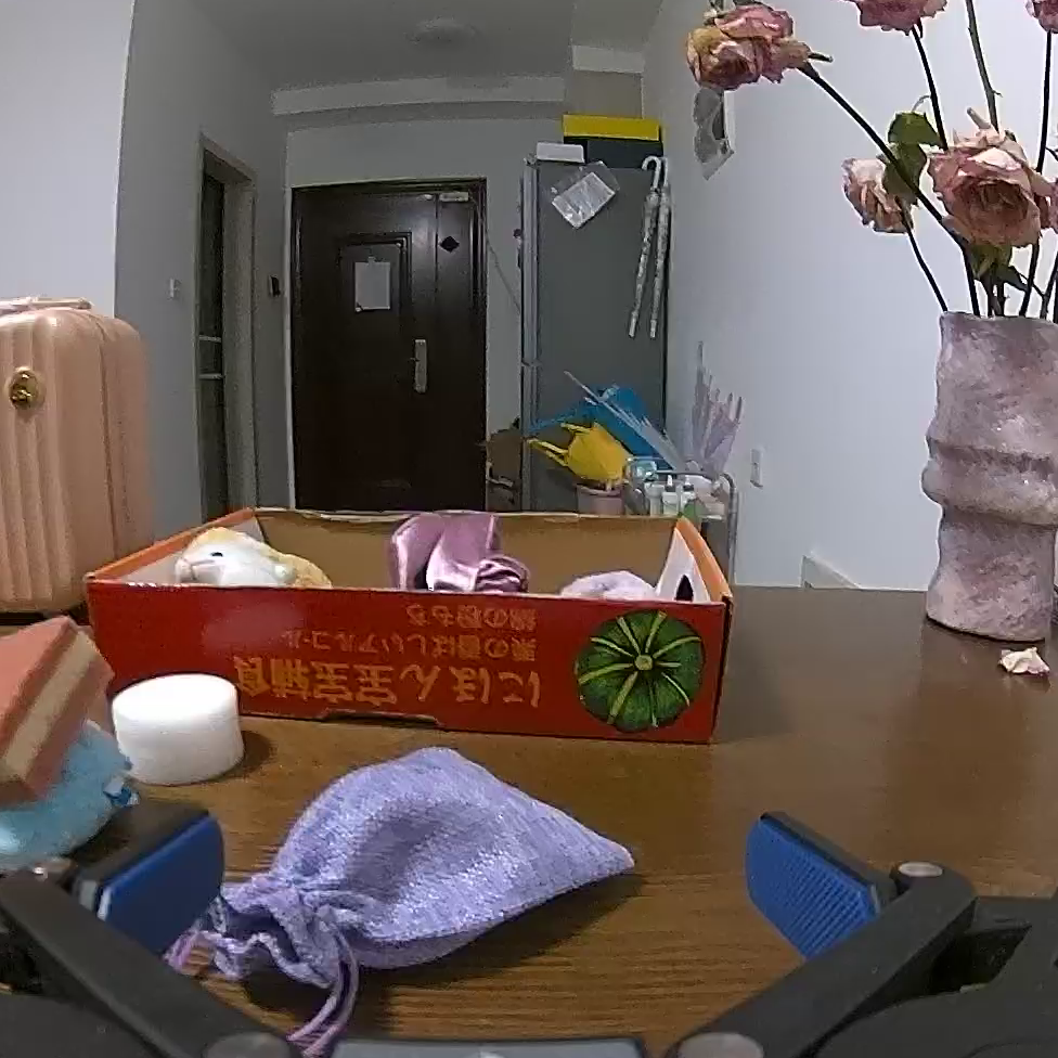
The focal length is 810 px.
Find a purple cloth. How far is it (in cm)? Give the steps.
Position in the image: (434, 547)
Endpoints: (389, 552), (500, 552)
Size in pixels = 500 - 389 = 111 px
Real size: about 5.6 cm
Depth = focal length * real size / size in pixels = 810 * 5.6 / 111 = 40.9 cm
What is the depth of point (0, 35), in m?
2.086
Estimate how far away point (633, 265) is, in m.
2.858
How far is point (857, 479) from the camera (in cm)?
129.0
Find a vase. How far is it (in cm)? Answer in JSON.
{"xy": [1006, 435], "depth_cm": 47.6}
